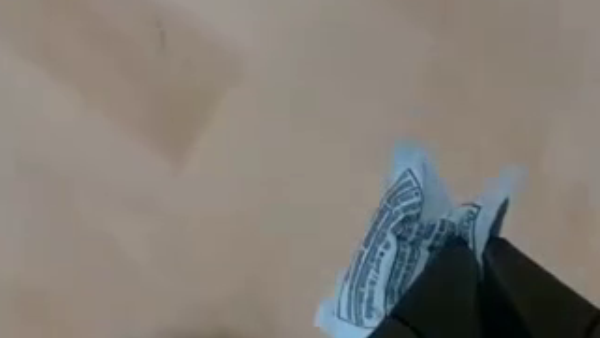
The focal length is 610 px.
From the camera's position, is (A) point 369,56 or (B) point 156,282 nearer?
(A) point 369,56

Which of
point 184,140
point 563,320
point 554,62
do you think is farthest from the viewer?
point 184,140

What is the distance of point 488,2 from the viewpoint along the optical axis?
189 millimetres

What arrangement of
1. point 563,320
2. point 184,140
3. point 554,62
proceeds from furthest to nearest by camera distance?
point 184,140, point 554,62, point 563,320

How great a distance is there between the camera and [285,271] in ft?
0.769

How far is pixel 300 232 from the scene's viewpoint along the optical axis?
0.228 meters

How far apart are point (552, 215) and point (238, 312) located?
126 millimetres

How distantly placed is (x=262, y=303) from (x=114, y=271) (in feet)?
0.186

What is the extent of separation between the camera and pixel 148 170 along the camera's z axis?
0.229 metres

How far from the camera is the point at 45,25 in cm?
21.7

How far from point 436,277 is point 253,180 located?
0.473 feet

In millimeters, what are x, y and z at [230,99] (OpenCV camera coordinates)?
(-23, -24, 215)

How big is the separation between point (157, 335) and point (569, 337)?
0.212 metres

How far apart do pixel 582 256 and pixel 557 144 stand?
0.046m

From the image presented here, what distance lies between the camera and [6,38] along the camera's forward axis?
0.724 feet

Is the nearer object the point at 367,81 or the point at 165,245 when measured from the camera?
the point at 367,81

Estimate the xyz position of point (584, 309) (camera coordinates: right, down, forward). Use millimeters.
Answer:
(35, 18, 70)

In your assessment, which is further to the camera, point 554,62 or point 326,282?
point 326,282

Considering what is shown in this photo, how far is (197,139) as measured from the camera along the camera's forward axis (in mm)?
222

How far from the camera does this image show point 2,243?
0.817 feet

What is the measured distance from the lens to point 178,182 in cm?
22.9

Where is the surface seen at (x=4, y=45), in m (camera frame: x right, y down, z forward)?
(-0.097, -0.041, 0.222)

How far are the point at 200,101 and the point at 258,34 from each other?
1.24 inches
